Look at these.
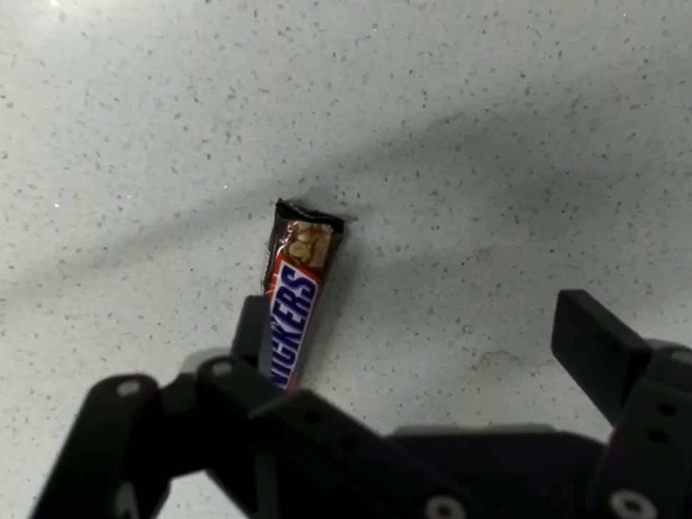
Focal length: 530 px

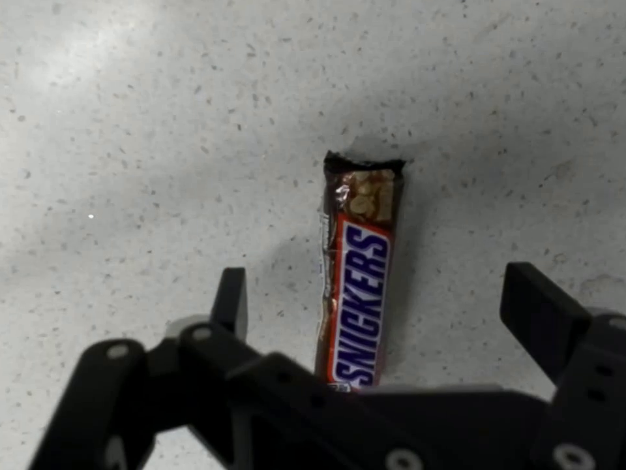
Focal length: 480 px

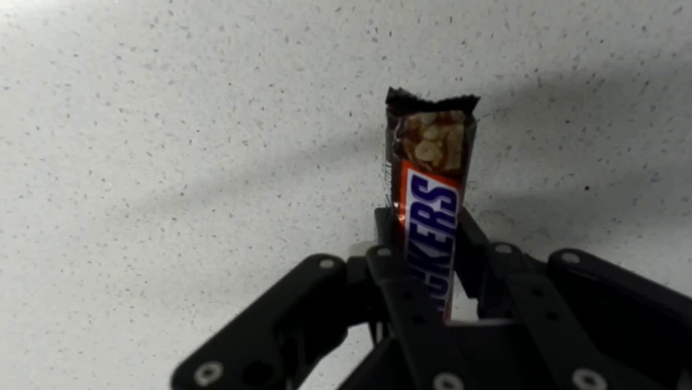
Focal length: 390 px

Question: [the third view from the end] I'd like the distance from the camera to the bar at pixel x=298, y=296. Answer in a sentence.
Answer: The distance from the camera to the bar at pixel x=298, y=296 is 24.8 centimetres.

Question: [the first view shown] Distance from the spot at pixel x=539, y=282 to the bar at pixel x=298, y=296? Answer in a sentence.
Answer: Measured in 3D, the distance from the bar at pixel x=298, y=296 to the spot at pixel x=539, y=282 is 12.9 centimetres.

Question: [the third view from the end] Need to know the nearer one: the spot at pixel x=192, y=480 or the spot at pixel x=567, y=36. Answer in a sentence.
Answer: Of the spot at pixel x=192, y=480 and the spot at pixel x=567, y=36, the shallower in depth is the spot at pixel x=567, y=36.

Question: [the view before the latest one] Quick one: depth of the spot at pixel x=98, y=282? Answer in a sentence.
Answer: Seen from the camera, the spot at pixel x=98, y=282 lies at a depth of 21.5 centimetres.

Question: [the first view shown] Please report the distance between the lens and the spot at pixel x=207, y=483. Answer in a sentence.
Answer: The estimated depth of the spot at pixel x=207, y=483 from the camera is 30.7 centimetres.

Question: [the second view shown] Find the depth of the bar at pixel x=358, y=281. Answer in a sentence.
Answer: The camera sees the bar at pixel x=358, y=281 at a depth of 20.3 centimetres.

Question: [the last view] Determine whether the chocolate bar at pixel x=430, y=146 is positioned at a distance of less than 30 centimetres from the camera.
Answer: yes

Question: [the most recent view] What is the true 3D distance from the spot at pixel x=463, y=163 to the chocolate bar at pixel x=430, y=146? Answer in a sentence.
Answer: The chocolate bar at pixel x=430, y=146 lies at a distance from the spot at pixel x=463, y=163 of about 1.3 centimetres.

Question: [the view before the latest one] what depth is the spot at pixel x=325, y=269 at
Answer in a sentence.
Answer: Along the camera's viewing axis, the spot at pixel x=325, y=269 is 21.3 centimetres out.

